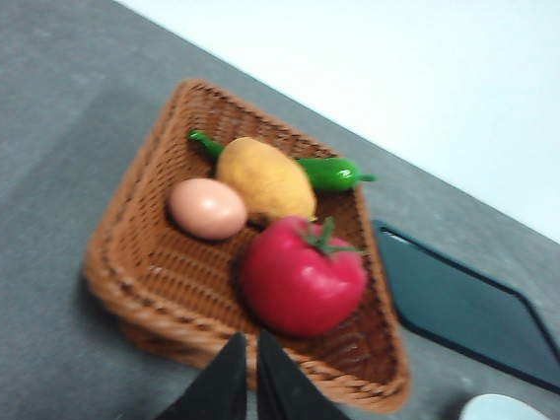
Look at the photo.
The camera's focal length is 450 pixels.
Query: how far is it the tomato seen at (x=304, y=278) to the orange-yellow fruit seen at (x=265, y=178)
(1) 5.4 cm
(2) 23.6 cm
(3) 2.6 cm
(4) 11.3 cm
Result: 4
Query: The pale egg width?
(1) 5.8 cm
(2) 4.1 cm
Result: 1
Query: How much distance separates the camera from the basket?
(1) 13.4 cm
(2) 6.3 cm
(3) 28.2 cm
Result: 3
Query: how far between the green pepper seen at (x=328, y=173) and the basket seen at (x=137, y=267)
(1) 20.9 cm
(2) 44.3 cm
Result: 1
Query: I want to know how far the tomato is from the camera.
(1) 57.4 cm
(2) 26.6 cm
Result: 2
Query: For my depth test, please say which of the green pepper and the orange-yellow fruit is the farther object.
(1) the green pepper
(2) the orange-yellow fruit
Result: 1
